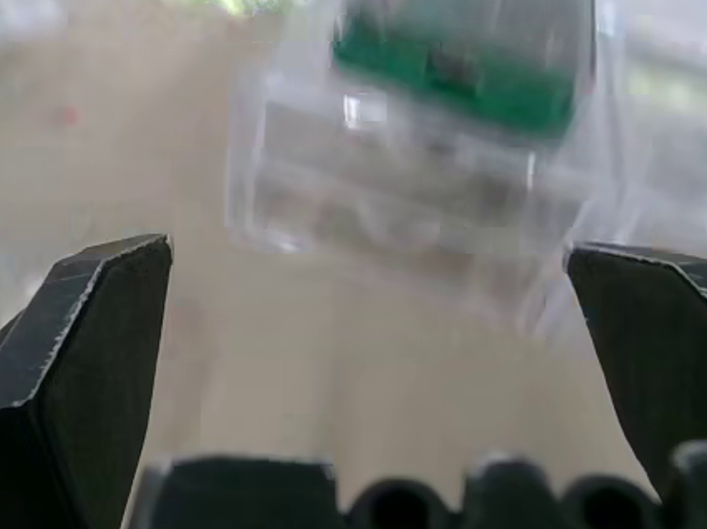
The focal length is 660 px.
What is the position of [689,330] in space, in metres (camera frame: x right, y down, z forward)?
(0.038, 0.007, 0.075)

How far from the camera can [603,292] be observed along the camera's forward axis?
9.5cm

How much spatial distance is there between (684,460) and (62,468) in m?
0.054

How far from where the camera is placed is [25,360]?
0.061 meters

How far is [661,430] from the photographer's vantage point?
0.268 feet

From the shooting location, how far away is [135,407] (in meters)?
0.081

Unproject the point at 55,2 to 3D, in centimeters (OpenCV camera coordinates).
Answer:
(-17.6, -15.5, 36.9)

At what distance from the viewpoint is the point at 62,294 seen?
6.9cm

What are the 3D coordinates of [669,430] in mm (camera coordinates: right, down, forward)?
(38, 20, 80)

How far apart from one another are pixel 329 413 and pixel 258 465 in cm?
15.9

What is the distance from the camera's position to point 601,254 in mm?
95

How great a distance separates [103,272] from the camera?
7.4 cm

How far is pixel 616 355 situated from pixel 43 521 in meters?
0.074

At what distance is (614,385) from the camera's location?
0.094 meters

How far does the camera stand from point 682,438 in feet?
0.253
